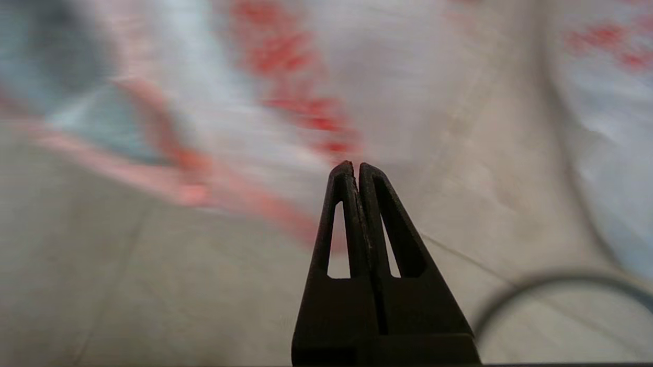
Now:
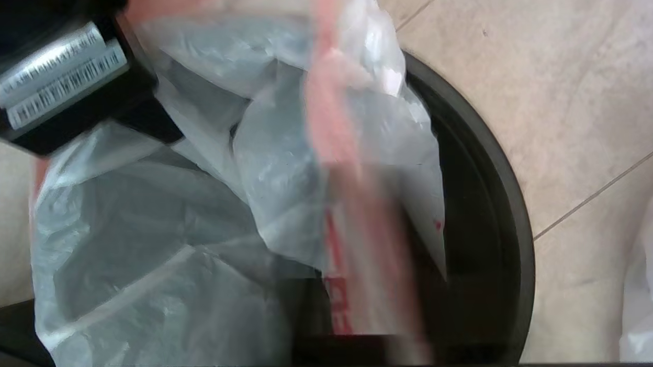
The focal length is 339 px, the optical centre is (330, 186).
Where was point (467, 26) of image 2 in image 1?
out of view
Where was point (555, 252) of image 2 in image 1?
[487, 128]
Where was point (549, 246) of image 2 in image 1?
[479, 124]
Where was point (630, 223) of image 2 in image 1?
[540, 70]
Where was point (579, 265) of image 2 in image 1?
[514, 130]
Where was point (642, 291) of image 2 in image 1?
[573, 125]
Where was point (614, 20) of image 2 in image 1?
out of view
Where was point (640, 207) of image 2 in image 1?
[541, 51]
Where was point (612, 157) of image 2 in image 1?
[497, 15]
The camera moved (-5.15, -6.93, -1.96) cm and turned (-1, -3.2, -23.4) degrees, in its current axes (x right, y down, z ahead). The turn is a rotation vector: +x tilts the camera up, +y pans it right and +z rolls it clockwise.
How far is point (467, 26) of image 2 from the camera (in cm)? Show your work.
Match in image 1: out of view, so can't triangulate
Depth by eye ≈ 40.5 cm
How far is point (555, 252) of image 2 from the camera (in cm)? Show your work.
Match in image 1: (487, 128)
Lens distortion: small
With the camera's turn undone = (487, 128) rotated by (1, 3.2, 23.4) degrees = (522, 193)
Shift in y = 193 - 252 = -59 px
Pixels from centre = 193 - 186 = 7 px
Depth = (focal length · move down - pixels from centre · move ahead) / shift = (339 · (-6.93) - 7 · (-1.96)) / (-59) = (-2349.27 - (-13.72)) / (-59) = -2335.55 / (-59) = 39.6 cm
